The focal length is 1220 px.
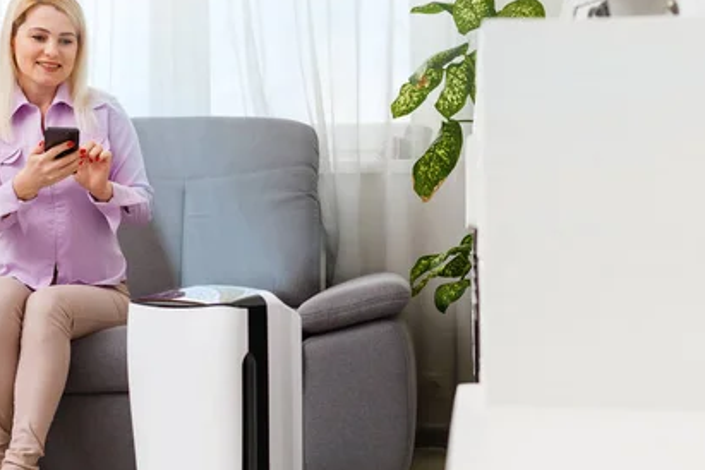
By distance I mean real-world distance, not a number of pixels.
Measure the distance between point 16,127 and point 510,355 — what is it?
195 cm

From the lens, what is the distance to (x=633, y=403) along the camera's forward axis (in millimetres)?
1174

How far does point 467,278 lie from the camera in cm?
311

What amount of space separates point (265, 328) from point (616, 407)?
0.94 metres

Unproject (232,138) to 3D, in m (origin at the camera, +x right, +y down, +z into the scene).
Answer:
(-0.32, -0.26, 3.28)

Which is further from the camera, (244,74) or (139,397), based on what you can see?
(244,74)

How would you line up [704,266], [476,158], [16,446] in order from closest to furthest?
1. [704,266]
2. [476,158]
3. [16,446]

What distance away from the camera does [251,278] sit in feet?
10.2

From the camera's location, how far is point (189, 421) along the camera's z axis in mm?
2042

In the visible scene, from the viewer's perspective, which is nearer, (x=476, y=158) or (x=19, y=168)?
(x=476, y=158)

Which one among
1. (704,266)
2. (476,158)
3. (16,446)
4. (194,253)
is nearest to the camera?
(704,266)

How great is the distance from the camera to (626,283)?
3.83 feet

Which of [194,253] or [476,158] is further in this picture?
[194,253]

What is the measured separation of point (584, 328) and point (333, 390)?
152 cm

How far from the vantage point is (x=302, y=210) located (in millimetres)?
3205

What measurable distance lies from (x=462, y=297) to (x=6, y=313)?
52.8 inches

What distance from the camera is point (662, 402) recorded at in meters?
1.16

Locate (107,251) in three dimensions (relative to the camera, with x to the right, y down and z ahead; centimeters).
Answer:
(-57, 4, 281)

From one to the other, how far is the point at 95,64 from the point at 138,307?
154cm

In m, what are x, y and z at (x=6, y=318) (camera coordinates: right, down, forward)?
(-0.73, 0.17, 2.53)

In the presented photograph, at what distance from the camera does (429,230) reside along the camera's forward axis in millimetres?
3485

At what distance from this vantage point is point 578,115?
117cm

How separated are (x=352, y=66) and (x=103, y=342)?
4.02 ft
